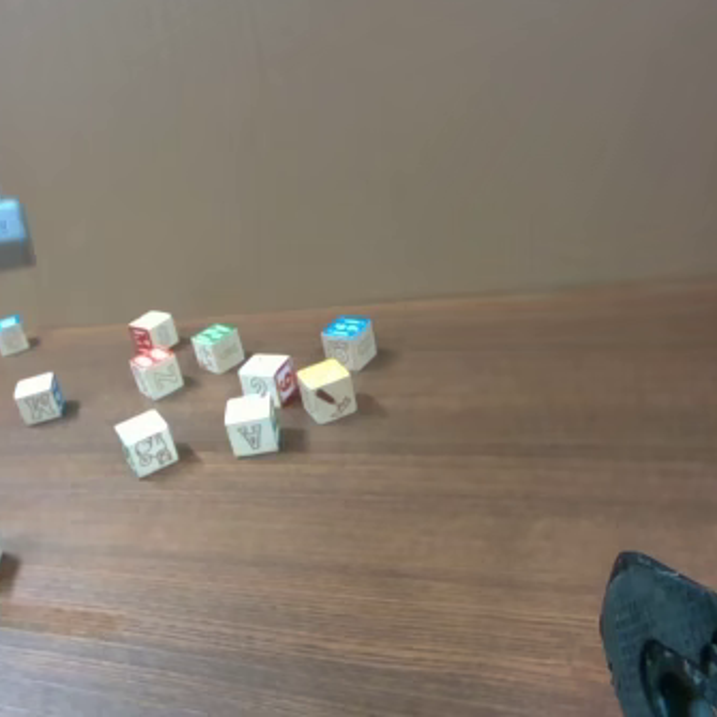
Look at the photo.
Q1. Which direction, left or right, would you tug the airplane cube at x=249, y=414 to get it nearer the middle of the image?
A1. Right.

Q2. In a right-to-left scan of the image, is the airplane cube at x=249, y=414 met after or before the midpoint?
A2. After.

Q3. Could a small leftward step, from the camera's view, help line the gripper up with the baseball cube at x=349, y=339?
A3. No.

